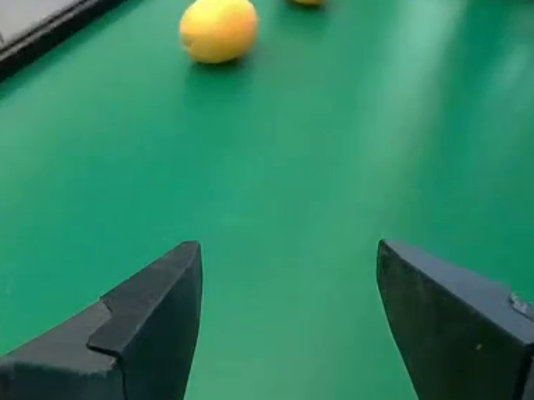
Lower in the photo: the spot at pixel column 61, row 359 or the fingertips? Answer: the spot at pixel column 61, row 359
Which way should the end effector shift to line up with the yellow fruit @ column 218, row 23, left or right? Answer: left
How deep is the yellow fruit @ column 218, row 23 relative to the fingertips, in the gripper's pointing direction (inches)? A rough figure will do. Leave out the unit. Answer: 12
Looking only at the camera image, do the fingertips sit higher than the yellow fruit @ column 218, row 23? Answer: no
